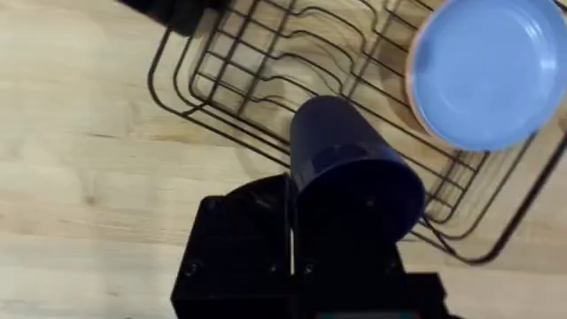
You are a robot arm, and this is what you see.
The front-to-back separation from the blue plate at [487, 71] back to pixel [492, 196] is 64mm.
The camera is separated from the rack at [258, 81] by 397mm.
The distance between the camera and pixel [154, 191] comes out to 411mm.
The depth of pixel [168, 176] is 409mm.
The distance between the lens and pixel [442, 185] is 431mm.
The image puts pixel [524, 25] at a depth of 359mm.
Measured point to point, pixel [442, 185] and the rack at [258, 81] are 278mm apart.
